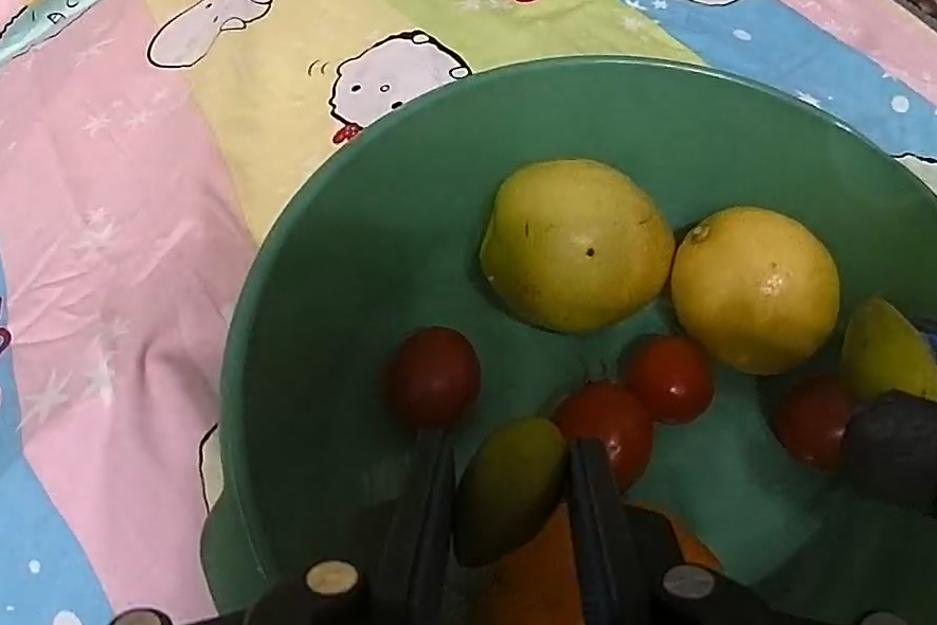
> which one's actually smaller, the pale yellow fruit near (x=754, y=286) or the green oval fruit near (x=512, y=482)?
the green oval fruit
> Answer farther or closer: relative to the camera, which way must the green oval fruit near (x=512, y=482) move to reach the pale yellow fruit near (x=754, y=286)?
farther
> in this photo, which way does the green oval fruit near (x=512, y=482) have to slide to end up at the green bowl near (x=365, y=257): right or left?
left
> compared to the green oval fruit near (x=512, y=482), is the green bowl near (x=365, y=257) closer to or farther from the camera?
farther
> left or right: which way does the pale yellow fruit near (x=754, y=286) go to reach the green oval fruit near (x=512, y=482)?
left
